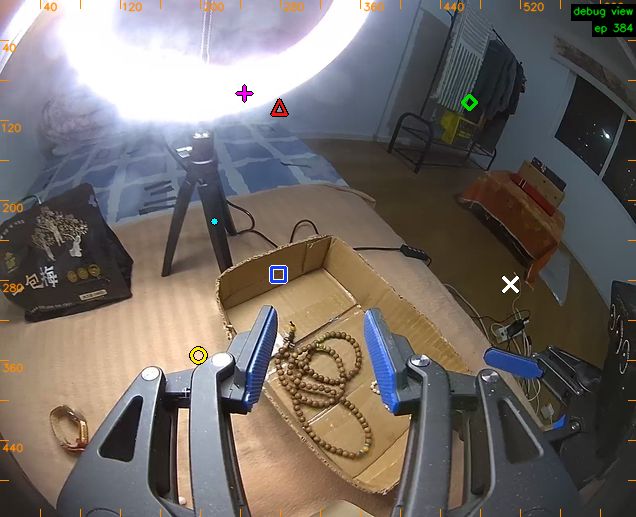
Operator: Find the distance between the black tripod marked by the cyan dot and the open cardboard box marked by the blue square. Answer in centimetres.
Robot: 10.6 cm
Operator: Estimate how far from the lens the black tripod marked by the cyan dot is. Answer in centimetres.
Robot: 24.1 cm
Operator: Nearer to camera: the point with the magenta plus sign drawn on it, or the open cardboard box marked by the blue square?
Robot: the point with the magenta plus sign drawn on it
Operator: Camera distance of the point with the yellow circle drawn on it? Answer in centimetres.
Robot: 23.3 cm
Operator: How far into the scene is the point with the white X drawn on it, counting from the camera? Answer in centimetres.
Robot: 98.1 cm
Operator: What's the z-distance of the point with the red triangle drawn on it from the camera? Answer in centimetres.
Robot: 142.1 cm
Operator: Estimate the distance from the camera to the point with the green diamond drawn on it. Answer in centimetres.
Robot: 159.9 cm
